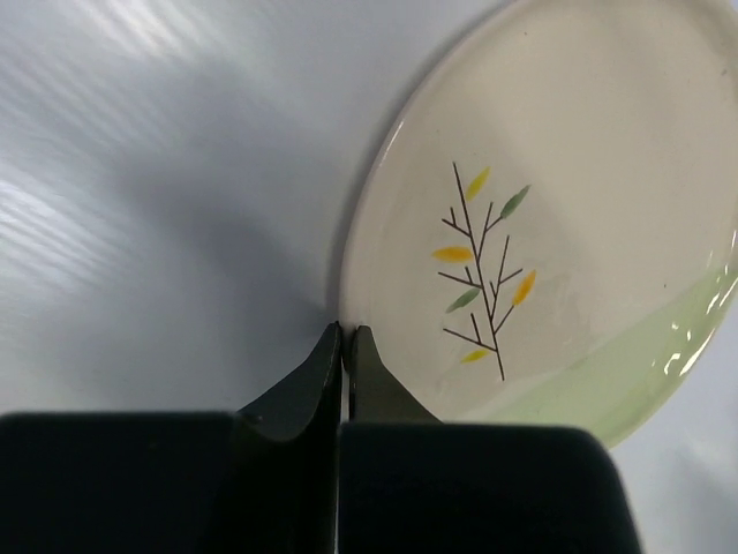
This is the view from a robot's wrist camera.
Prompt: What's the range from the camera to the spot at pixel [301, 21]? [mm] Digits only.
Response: 116

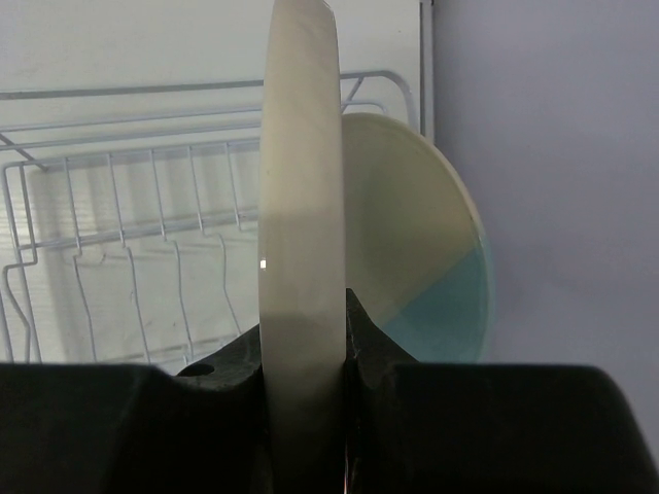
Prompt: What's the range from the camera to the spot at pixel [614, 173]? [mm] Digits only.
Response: 261

